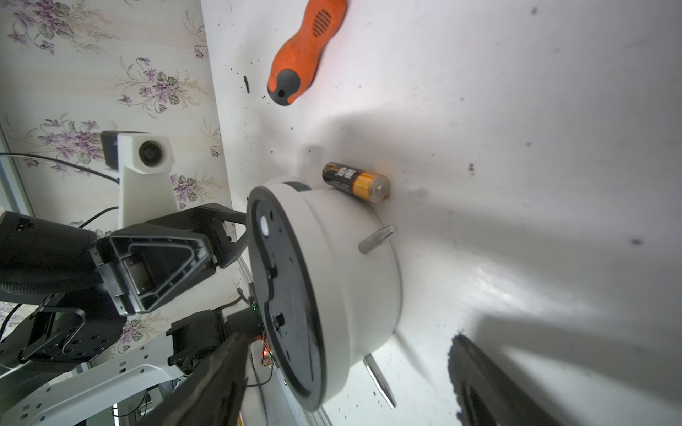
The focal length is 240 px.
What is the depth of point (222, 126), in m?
0.555
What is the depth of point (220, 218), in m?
0.233
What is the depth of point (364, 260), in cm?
11.7
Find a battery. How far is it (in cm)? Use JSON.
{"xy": [368, 185], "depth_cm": 11.8}
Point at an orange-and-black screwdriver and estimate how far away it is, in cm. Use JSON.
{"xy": [297, 58], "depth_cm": 14.9}
